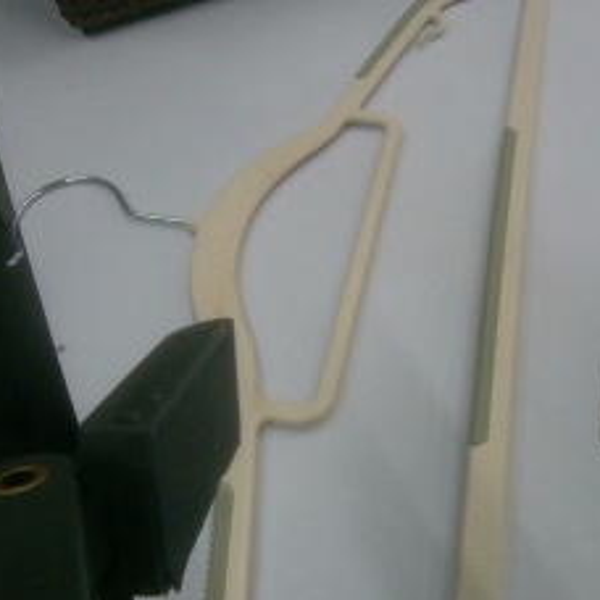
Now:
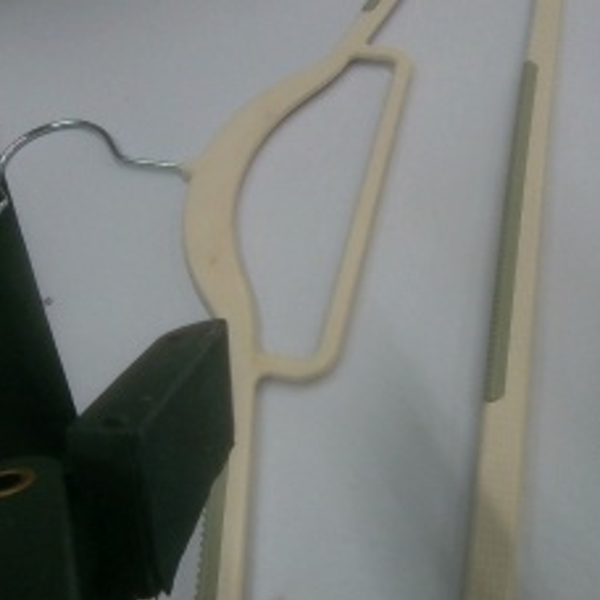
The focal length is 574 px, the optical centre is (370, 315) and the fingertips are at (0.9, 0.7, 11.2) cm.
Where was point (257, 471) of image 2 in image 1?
[259, 514]
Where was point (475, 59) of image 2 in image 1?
[459, 124]
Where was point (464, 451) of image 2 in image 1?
[450, 498]
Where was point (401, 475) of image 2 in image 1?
[393, 515]
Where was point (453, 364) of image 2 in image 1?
[441, 410]
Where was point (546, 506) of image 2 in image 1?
[526, 542]
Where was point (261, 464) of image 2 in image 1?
[263, 507]
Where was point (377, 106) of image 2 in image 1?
[370, 167]
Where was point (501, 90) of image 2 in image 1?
[483, 154]
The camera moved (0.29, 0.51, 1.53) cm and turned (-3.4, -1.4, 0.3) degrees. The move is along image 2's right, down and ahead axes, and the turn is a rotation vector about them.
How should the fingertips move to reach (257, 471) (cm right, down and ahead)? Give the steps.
Same point in image 1: (259, 514)
Lens distortion: small
Corrected for the turn = (259, 514) rotated by (3.4, 1.4, -0.3) degrees = (276, 476)
Parallax in x = 276 − 257 = 19 px
Pixels from centre = 276 − 370 = -94 px
Depth = (focal length × move right − pixels from centre × move ahead) ÷ parallax = (574 × 0.29 − (-94) × 1.53) ÷ 19 = (166.46 − (-143.82)) ÷ 19 = 310.28 ÷ 19 = 16.3 cm
Right of the camera = (x − centre x) × depth ÷ focal length = (257 − 370) × 16.3 ÷ 574 = -3.2 cm
Down from the camera = (y − centre y) × depth ÷ focal length = (471 − 315) × 16.3 ÷ 574 = 4.4 cm
From the fingertips = (right, down, depth) − fingertips = (-3.2, 4.4, 16.3) − (0.9, 0.7, 11.2) = (-4.1, 3.7, 5.1) cm
Is that point where the fingertips would close? no
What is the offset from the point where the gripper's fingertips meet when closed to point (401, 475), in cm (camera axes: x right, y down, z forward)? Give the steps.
Same point in image 1: (393, 515)
Lens distortion: small
Corrected for the turn = (393, 515) rotated by (3.4, 1.4, -0.3) degrees = (407, 478)
Parallax in x = 407 − 401 = 6 px, too small to triangulate
Depth ≈ 16.2 cm
Right of the camera = (x − centre x) × depth ÷ focal length = (401 − 370) × 16.2 ÷ 574 = 0.9 cm
Down from the camera = (y − centre y) × depth ÷ focal length = (475 − 315) × 16.2 ÷ 574 = 4.5 cm
From the fingertips = (right, down, depth) − fingertips = (0.9, 4.5, 16.2) − (0.9, 0.7, 11.2) = (0.0, 3.8, 5.0) cm
Is that point where the fingertips would close? no
